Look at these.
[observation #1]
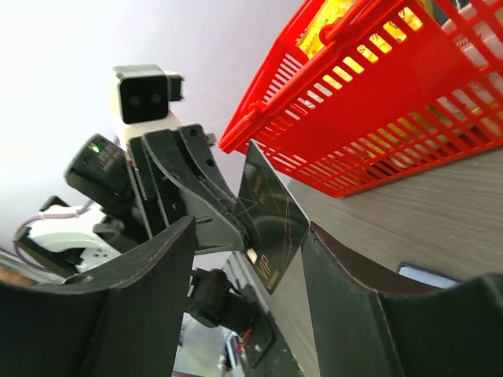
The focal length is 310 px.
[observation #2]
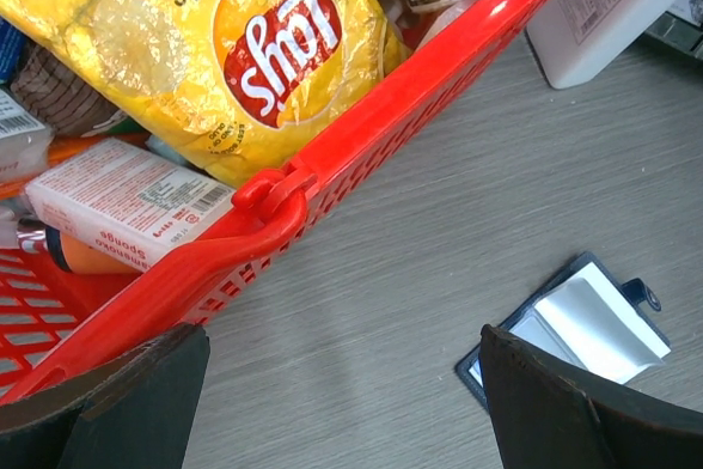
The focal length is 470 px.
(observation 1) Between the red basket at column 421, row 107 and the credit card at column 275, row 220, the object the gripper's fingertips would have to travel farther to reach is the red basket.
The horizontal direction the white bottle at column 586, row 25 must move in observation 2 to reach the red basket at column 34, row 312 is left.
